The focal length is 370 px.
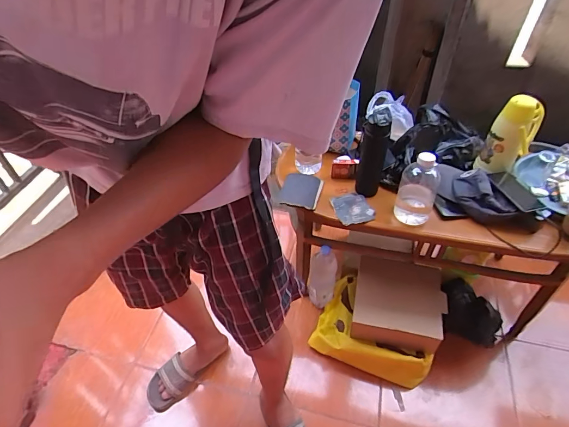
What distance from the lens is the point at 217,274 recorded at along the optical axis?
0.616 meters

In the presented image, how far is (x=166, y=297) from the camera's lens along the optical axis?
83.9cm

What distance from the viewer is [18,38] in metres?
0.227

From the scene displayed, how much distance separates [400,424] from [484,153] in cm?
87.2

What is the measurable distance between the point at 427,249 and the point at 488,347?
0.452m

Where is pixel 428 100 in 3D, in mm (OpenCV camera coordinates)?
(603, -474, 1547)

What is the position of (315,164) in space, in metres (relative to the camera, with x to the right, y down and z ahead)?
(0.102, -0.162, 1.215)

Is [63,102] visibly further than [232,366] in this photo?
No

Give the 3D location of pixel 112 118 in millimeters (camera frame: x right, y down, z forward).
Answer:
(-126, -69, 270)

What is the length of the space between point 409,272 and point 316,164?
496 mm

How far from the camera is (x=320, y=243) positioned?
1.201 m

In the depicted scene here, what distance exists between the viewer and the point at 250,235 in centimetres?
58.6

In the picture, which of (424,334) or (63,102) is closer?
(63,102)

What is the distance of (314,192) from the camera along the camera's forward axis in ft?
3.676

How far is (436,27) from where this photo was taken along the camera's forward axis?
1.485m

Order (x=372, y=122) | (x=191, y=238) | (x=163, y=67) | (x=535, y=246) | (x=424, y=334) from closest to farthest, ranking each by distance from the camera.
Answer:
(x=163, y=67), (x=191, y=238), (x=372, y=122), (x=535, y=246), (x=424, y=334)

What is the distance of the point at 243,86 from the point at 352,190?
87.4 cm

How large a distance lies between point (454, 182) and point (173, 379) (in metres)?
1.055

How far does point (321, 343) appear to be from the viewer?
1.258m

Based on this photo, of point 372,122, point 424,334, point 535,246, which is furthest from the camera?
point 424,334

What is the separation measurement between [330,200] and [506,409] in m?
0.914

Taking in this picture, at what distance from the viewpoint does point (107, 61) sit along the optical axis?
0.728 ft

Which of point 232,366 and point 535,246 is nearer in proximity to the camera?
point 535,246
